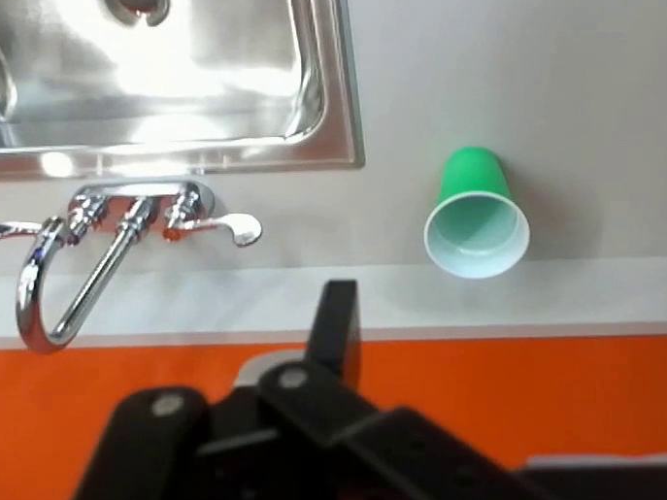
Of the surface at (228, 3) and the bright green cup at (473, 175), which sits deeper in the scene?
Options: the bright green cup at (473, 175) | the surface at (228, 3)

the surface at (228, 3)

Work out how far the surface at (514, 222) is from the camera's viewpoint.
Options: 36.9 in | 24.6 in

24.6 in

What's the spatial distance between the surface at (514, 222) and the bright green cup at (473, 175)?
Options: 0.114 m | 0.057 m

0.057 m

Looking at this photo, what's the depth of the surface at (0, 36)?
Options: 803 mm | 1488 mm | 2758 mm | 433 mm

803 mm

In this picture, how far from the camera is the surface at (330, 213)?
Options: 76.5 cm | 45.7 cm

76.5 cm

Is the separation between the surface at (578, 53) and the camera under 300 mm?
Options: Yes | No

No

